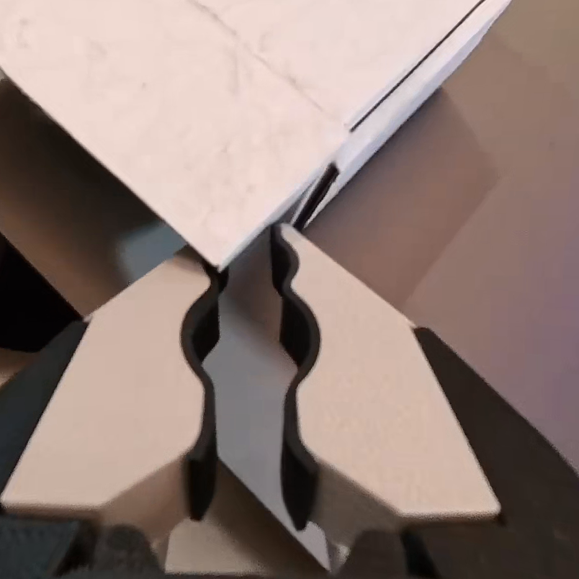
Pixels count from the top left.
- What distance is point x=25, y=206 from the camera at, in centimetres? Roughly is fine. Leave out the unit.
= 17
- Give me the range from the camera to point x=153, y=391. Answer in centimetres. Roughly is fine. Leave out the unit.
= 8
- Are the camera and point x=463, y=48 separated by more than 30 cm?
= No.
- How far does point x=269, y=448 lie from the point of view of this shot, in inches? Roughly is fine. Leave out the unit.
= 7
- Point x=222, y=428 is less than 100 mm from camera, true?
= No.
